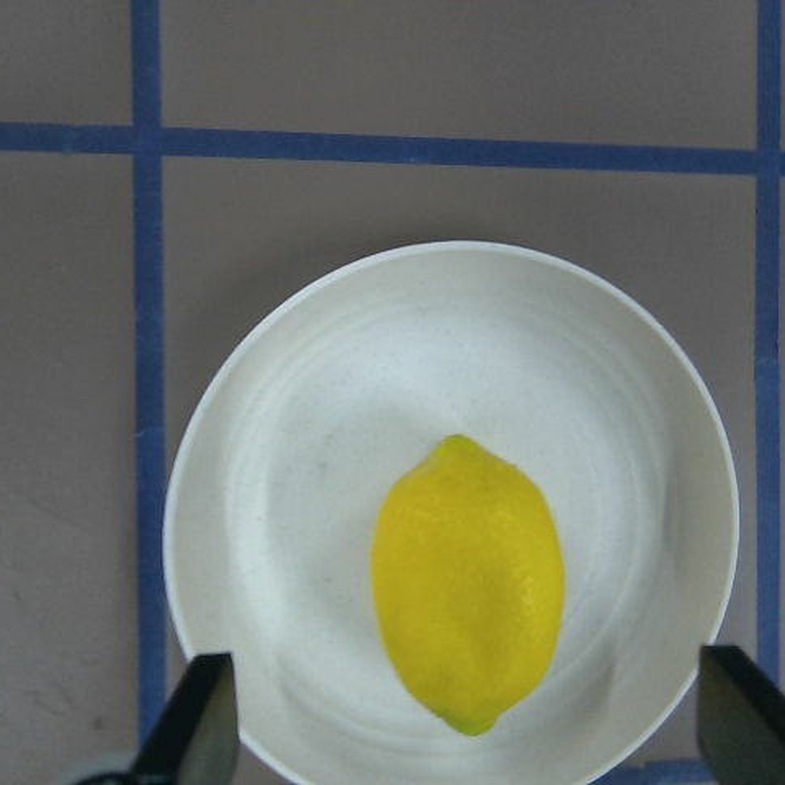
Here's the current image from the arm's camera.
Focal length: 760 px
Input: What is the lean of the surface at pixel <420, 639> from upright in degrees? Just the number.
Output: 54
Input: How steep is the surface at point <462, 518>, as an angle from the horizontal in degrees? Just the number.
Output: 26
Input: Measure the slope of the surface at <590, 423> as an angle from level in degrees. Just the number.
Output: 8
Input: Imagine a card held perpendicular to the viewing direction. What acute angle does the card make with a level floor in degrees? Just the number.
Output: 6
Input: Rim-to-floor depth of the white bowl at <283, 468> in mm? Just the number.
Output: 25
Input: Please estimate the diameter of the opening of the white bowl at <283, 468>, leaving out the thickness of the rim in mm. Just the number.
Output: 186
